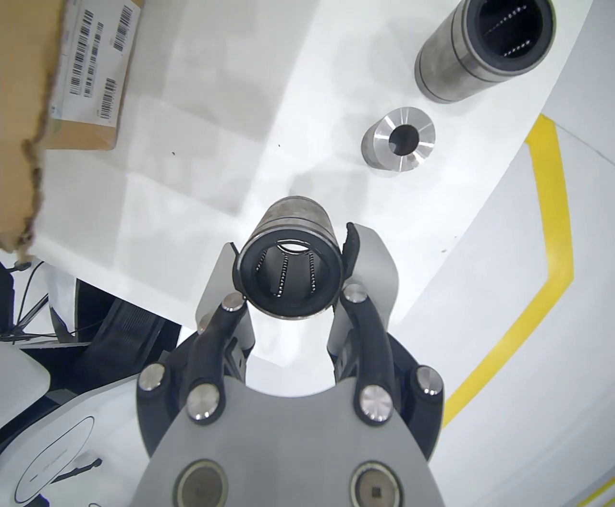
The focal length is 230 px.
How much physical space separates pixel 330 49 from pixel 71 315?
862mm

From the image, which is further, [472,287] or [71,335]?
[472,287]

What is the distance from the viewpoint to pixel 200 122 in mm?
197

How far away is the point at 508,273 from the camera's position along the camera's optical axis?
2.595 feet

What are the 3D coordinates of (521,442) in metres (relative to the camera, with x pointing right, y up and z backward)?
(1.169, -1.040, -1.034)

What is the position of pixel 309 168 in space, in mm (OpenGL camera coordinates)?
(8, 67, -199)

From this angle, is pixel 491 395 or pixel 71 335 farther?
pixel 491 395

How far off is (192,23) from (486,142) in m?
0.26

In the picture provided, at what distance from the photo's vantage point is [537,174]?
684 mm

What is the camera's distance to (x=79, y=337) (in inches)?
23.97

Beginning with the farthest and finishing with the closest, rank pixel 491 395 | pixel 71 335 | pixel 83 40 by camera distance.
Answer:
pixel 491 395
pixel 71 335
pixel 83 40

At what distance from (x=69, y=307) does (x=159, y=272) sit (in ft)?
1.96

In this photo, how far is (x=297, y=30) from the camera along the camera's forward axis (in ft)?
0.54

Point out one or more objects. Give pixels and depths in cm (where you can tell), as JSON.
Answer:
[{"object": "small steel bushing", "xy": [397, 139], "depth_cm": 14.3}, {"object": "grey linear bearing", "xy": [289, 261]}, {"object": "barcode label", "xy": [97, 63], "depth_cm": 15.5}]

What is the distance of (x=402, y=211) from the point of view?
200mm

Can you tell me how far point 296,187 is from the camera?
206 millimetres

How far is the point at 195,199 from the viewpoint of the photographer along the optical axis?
22.2cm

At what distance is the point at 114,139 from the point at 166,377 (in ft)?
0.77
